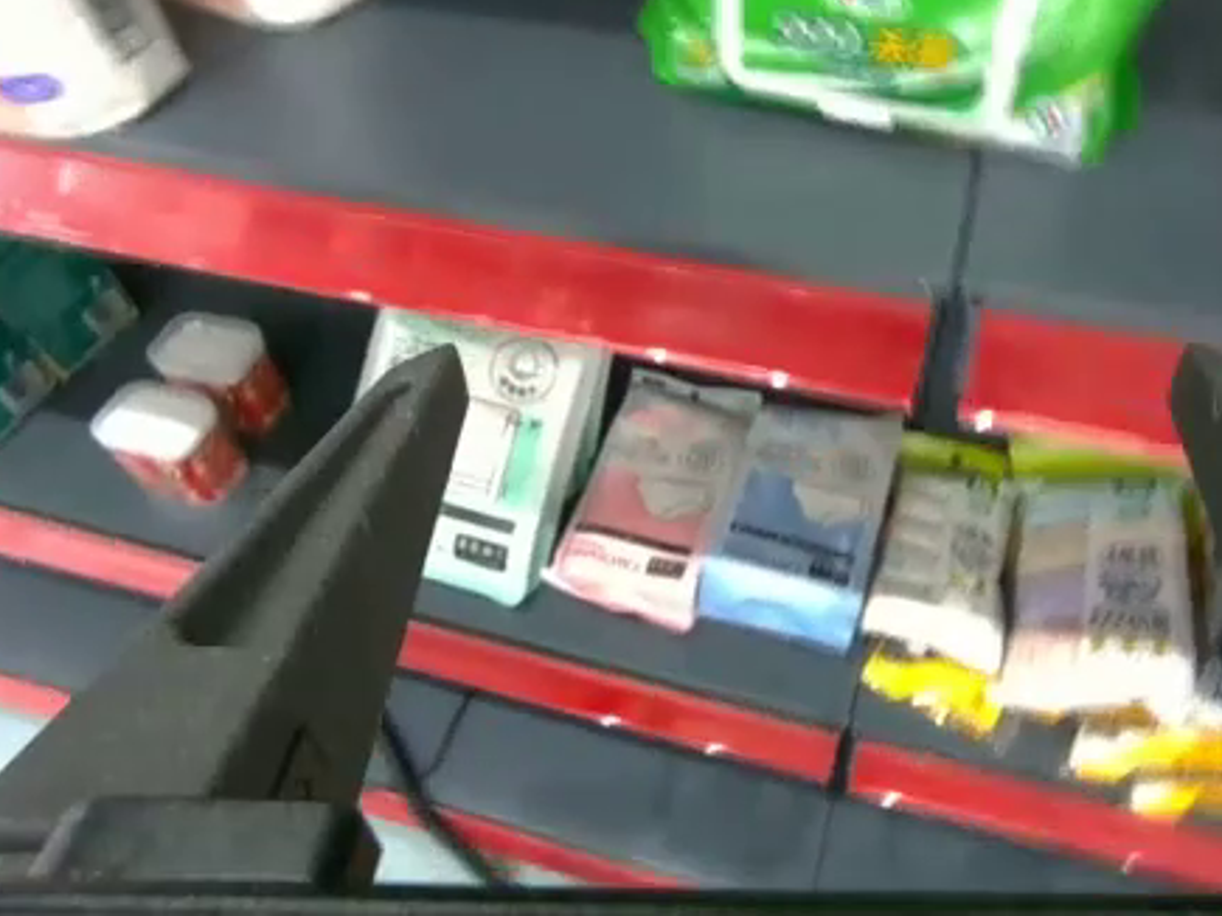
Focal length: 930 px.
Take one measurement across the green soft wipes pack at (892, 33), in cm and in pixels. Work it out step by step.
Real size ≈ 19.2 cm
Edge pixels: (644, 33), (1133, 33)
Apparent size = 1133 - 644 = 489 px
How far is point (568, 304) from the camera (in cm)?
35.4
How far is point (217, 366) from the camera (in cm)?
76.9
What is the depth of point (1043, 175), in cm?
36.3
